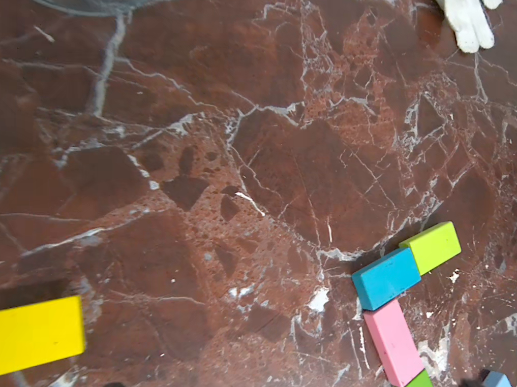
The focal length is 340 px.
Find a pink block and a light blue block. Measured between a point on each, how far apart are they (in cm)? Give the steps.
Pink block: at (386, 320), depth ≈ 28.1 cm
Light blue block: at (390, 276), depth ≈ 29.0 cm
Gap across the image ≈ 3.3 cm
Depth gap = 29.0 - 28.1 = 0.9 cm
Distance = √(gap across the image² + depth gap²) = √(3.3² + 0.9²) = 3.4 cm
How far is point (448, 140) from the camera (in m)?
0.375
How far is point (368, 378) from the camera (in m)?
0.282
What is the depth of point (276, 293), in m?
0.260
